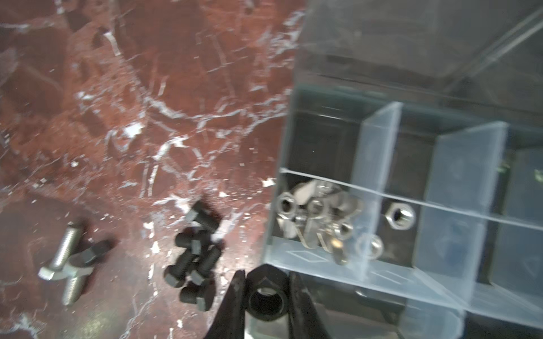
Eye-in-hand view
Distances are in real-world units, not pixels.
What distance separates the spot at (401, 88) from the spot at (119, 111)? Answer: Looks like 29.7 centimeters.
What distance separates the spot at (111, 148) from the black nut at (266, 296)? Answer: Looks like 22.4 centimeters.
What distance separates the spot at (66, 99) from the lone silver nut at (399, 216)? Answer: Looks like 37.5 centimeters.
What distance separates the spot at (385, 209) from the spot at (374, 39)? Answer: Looks like 15.8 centimeters.
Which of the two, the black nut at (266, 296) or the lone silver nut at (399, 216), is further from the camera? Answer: Probably the lone silver nut.
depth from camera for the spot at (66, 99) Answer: Looks like 21.3 centimeters.
